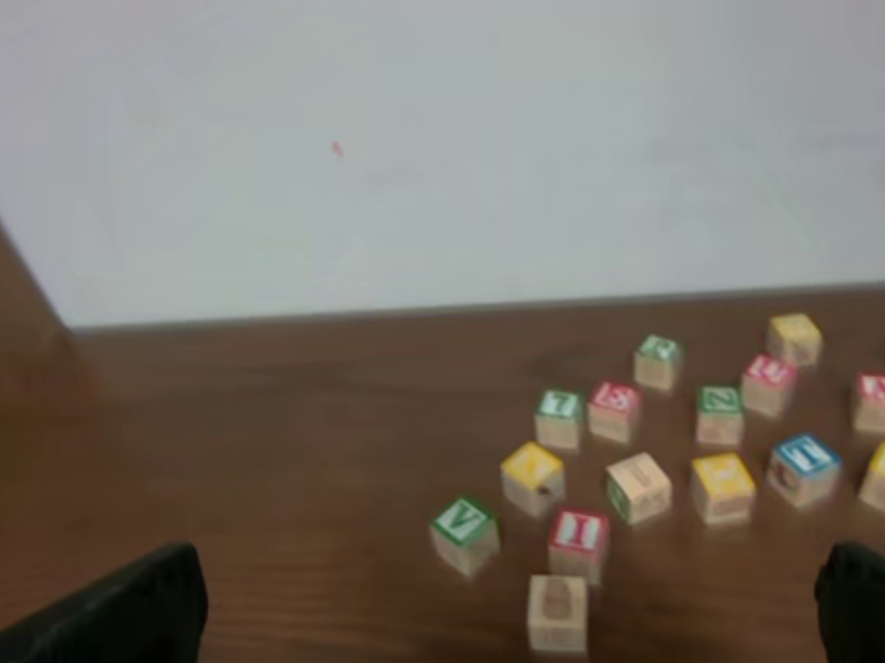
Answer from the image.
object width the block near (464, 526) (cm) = 4.2
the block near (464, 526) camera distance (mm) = 390
